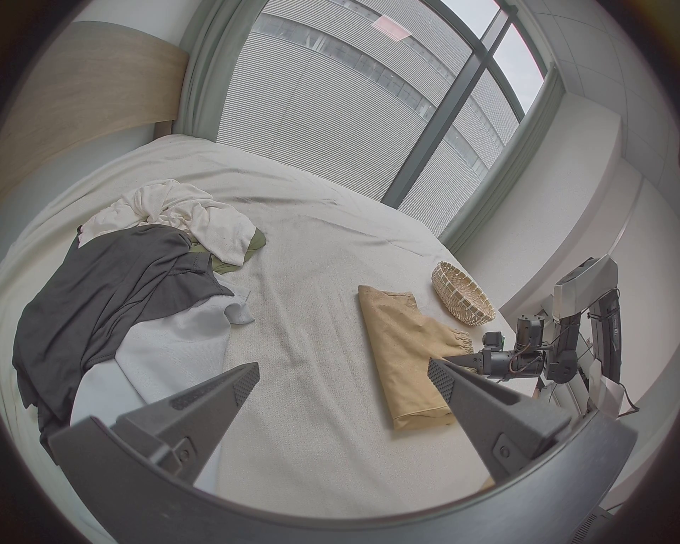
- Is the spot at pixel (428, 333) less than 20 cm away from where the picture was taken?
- No.
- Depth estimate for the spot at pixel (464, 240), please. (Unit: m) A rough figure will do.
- 1.73 m.
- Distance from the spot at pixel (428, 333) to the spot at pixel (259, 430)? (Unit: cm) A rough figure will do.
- 33 cm.
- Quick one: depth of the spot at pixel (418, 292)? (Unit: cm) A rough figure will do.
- 52 cm.
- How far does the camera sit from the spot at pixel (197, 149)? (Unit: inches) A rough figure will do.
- 23 in.
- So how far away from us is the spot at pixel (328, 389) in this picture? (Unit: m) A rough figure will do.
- 0.22 m.
